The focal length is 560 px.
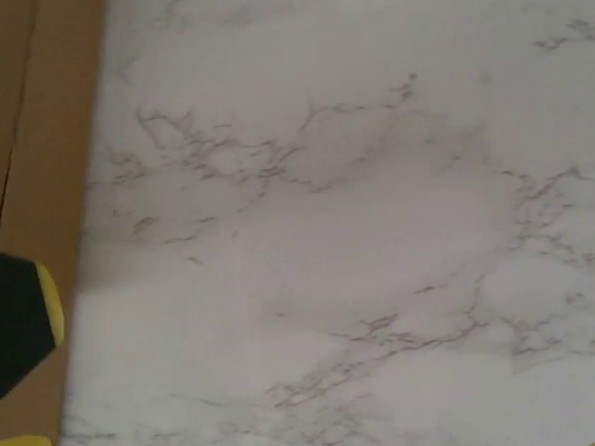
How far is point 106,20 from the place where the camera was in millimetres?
318

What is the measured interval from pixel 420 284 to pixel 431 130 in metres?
0.078

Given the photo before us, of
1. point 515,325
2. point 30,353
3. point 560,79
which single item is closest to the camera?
point 30,353

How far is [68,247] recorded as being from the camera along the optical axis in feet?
0.929

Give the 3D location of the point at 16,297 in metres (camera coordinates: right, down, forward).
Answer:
(-0.102, 0.027, 0.203)

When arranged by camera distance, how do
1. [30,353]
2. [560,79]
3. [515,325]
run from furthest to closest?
[560,79]
[515,325]
[30,353]

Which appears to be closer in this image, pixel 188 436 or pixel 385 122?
pixel 188 436

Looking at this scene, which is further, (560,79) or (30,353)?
(560,79)

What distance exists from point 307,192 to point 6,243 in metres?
0.140

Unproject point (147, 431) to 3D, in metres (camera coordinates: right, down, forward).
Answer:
(-0.072, 0.101, 0.266)

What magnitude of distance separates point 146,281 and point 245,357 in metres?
0.064

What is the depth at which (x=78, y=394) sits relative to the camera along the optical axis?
10.80 inches

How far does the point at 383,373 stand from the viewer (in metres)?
0.257

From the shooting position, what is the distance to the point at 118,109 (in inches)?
12.01

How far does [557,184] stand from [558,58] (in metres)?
0.066

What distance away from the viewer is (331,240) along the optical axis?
0.274 meters

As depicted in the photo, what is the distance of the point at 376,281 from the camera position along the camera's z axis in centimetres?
26.7

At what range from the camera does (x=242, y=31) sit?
1.001ft

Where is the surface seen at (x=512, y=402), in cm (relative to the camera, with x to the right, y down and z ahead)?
(9.8, 8.2, 24.6)

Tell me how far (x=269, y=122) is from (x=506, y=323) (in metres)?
0.154

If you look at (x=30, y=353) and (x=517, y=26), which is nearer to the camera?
(x=30, y=353)

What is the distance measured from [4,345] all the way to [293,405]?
128 mm

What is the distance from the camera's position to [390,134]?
28.2 centimetres
